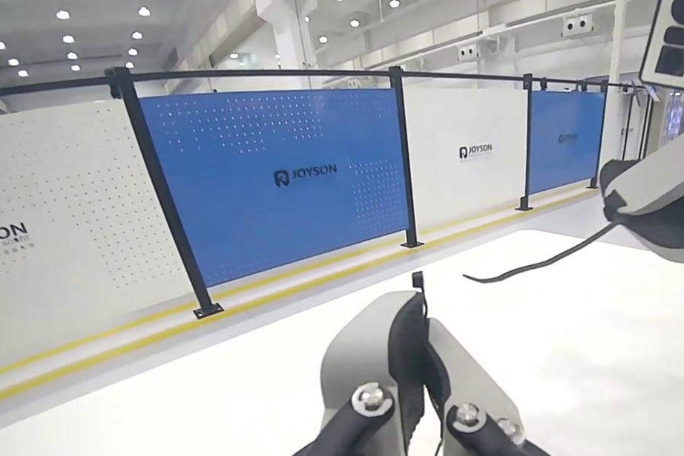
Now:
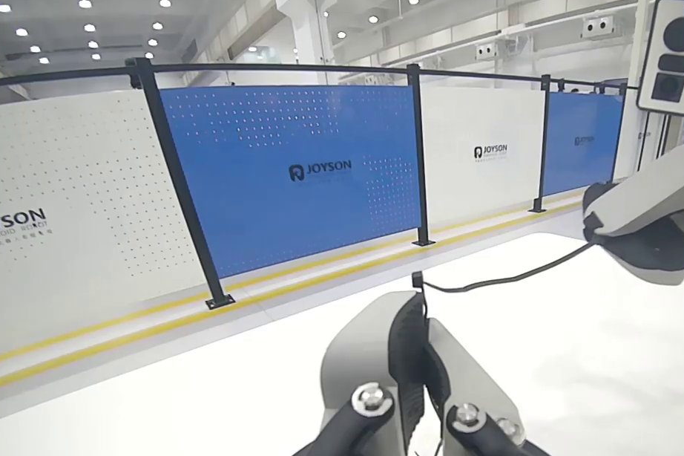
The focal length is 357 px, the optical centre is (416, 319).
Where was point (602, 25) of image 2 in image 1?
[582, 24]
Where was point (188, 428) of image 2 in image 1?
[173, 438]
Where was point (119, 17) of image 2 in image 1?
[97, 27]
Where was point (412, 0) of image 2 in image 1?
[393, 3]
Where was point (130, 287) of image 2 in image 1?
[116, 298]
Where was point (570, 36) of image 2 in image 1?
[551, 36]
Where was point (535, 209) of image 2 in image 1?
[522, 208]
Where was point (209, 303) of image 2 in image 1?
[197, 312]
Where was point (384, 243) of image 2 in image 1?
[372, 247]
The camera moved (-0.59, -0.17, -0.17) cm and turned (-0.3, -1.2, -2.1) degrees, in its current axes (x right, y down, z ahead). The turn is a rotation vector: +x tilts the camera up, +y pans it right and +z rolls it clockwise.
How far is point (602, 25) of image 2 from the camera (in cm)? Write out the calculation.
In image 1: (582, 24)
Lens distortion: too large to triangulate
Depth ≈ 429.8 cm
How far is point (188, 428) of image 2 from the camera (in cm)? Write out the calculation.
In image 1: (173, 438)
Lens distortion: too large to triangulate
Depth ≈ 30.8 cm
